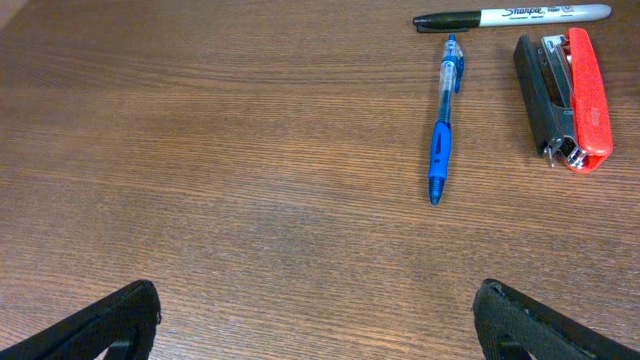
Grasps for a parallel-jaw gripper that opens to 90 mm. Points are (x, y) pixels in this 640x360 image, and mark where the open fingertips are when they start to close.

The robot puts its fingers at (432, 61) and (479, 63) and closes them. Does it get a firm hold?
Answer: No

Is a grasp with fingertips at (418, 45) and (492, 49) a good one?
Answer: No

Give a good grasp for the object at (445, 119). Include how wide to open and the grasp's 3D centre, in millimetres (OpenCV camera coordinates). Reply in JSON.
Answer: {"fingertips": [[421, 109], [467, 114]], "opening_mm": 31, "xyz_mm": [85, -48, 224]}

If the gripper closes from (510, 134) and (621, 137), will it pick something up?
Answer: Yes

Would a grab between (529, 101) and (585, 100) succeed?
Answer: No

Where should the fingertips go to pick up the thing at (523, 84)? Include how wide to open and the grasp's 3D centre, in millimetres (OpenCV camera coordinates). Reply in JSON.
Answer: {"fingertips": [[506, 101], [612, 99]], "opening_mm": 60, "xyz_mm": [153, -52, 208]}

